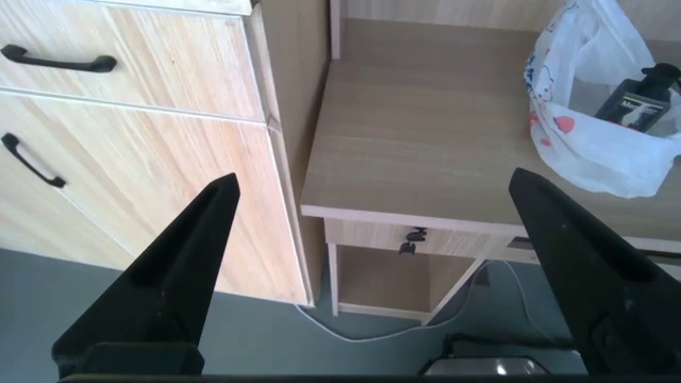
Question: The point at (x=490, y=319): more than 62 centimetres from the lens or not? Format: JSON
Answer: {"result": true}

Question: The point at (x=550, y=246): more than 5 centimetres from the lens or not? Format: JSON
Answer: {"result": true}

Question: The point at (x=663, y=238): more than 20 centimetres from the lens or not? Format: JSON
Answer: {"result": true}

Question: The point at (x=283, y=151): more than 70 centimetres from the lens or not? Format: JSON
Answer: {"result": false}

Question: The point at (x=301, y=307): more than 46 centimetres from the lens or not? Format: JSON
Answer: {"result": true}

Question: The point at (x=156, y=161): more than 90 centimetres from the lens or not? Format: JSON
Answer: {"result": false}

